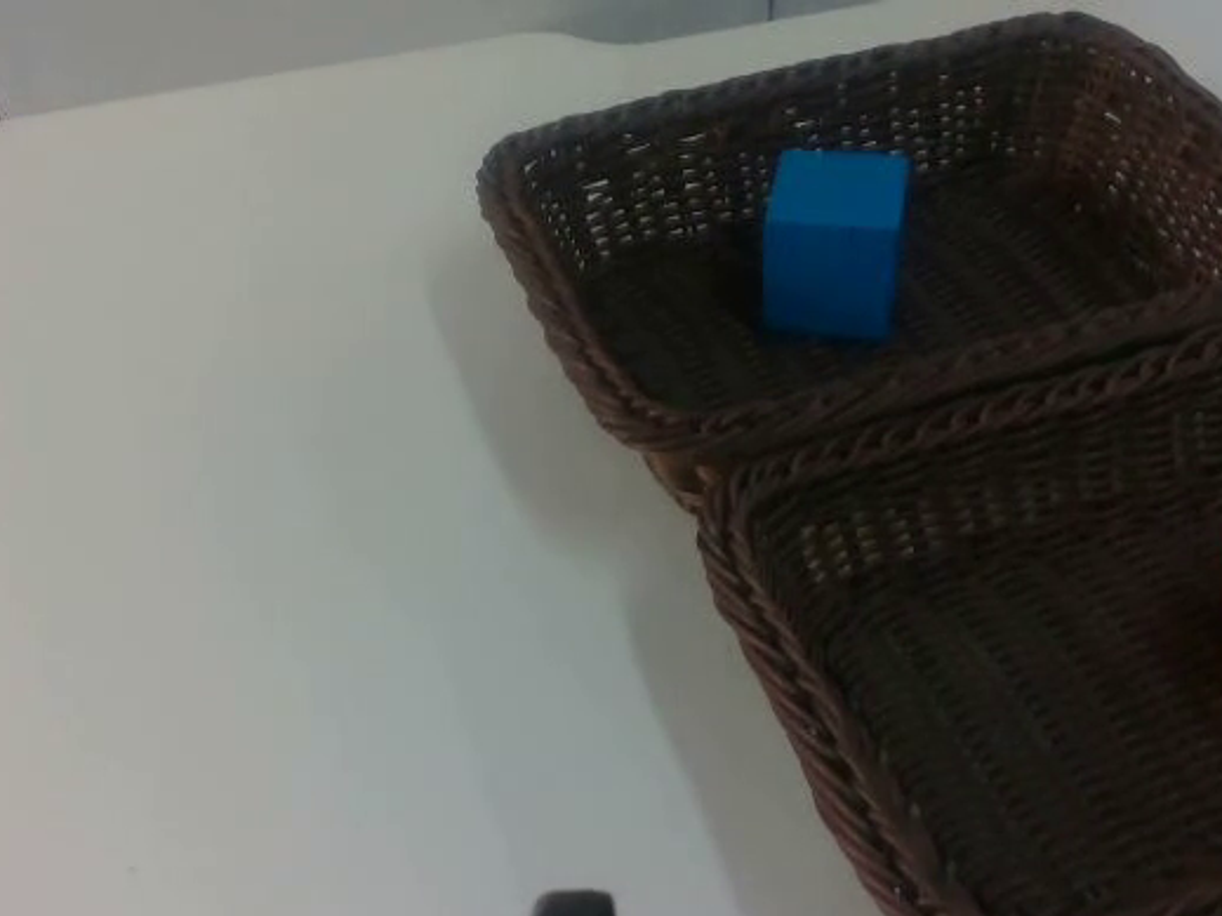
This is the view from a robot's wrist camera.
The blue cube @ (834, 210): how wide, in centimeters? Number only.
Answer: 5.1
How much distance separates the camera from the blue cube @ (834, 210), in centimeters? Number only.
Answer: 53.2
